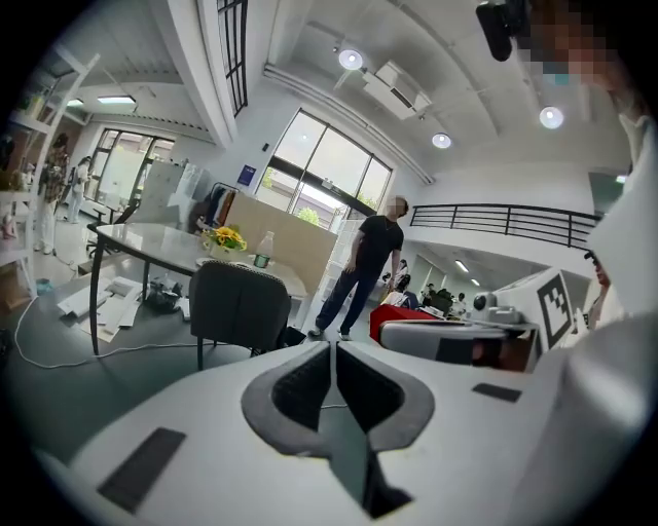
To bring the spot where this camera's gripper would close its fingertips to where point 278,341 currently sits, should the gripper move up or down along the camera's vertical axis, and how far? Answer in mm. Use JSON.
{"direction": "down", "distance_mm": 357}

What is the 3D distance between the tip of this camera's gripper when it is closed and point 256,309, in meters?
0.556

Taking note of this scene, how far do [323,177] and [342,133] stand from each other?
161.6 centimetres

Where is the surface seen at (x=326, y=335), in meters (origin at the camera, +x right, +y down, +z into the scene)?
(-0.070, 0.907, 1.861)

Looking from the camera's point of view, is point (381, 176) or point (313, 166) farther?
point (381, 176)

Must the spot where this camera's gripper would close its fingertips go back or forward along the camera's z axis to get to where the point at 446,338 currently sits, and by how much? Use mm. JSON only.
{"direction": "back", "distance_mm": 22}

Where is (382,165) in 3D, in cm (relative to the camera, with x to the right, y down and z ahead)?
(169.4, -327.0, 453.8)

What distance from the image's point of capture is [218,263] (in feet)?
1.447

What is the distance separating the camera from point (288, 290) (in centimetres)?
71.6

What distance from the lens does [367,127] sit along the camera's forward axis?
11.398 ft

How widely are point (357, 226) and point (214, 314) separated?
3276 millimetres

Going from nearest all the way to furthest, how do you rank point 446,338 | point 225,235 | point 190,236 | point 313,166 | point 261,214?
point 446,338, point 225,235, point 190,236, point 261,214, point 313,166

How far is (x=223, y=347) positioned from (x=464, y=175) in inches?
251.36

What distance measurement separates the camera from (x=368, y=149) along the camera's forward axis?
416.7 centimetres

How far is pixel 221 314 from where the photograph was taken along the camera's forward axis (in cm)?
51.4

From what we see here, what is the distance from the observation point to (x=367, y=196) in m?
4.560

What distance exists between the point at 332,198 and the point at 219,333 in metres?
4.293

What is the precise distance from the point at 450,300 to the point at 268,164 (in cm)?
531.6

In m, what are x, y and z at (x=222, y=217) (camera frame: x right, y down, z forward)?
(-2.100, -0.898, 2.563)

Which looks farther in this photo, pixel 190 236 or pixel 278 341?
pixel 190 236

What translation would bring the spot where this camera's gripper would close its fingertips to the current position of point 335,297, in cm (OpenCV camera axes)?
(3.6, 34.6, 170.6)

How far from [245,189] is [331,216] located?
93.25 inches

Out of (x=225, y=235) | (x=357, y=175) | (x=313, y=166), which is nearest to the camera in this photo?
(x=225, y=235)

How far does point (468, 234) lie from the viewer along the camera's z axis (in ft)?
10.167

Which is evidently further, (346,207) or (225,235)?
(346,207)

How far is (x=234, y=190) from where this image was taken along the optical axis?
280.2 centimetres

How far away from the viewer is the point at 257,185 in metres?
3.187
